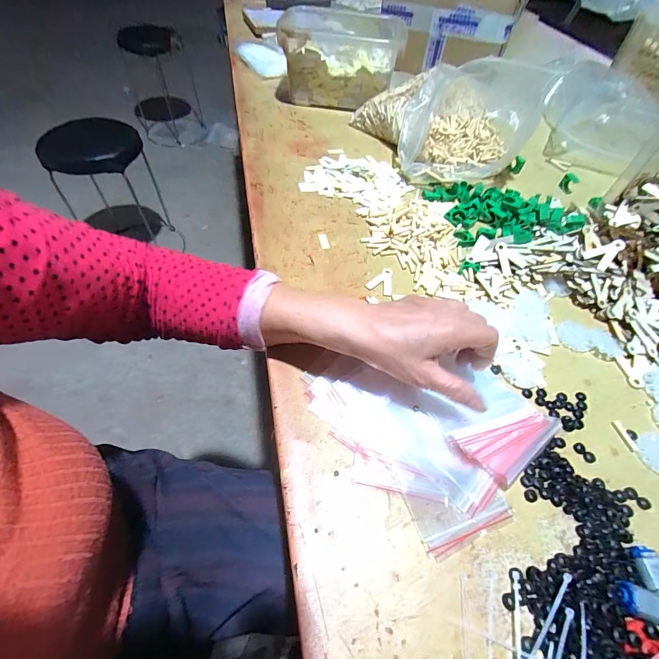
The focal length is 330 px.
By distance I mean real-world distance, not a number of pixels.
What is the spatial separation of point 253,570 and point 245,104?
2.473 feet

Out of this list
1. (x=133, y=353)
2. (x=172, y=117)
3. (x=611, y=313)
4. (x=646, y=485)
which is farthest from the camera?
(x=172, y=117)

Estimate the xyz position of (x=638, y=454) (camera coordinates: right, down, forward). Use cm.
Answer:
(28.8, 11.7, 30.6)

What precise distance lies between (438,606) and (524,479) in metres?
0.13

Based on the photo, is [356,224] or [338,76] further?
[338,76]

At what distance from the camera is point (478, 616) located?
0.753ft

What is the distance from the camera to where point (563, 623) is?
22.2cm

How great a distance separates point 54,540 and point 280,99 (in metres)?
0.78

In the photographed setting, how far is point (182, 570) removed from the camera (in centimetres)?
31.1

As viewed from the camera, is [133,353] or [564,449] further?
[133,353]

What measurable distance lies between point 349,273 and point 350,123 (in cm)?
39.9

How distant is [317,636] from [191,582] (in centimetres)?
16.6

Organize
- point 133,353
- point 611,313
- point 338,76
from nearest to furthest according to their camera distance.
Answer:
1. point 611,313
2. point 338,76
3. point 133,353

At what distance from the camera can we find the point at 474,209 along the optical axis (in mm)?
495

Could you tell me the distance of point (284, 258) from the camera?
16.53 inches

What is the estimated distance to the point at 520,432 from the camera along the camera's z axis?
0.953 ft

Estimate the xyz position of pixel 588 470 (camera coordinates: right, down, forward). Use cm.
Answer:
(23.4, 12.7, 29.5)

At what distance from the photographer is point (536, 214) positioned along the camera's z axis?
0.48 metres

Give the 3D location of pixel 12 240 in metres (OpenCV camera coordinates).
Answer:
(-0.184, -0.051, 0.190)

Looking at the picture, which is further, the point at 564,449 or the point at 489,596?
the point at 564,449

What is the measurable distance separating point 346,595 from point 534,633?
0.430ft

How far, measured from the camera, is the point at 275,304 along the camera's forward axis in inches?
11.32

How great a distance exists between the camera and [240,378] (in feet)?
3.53
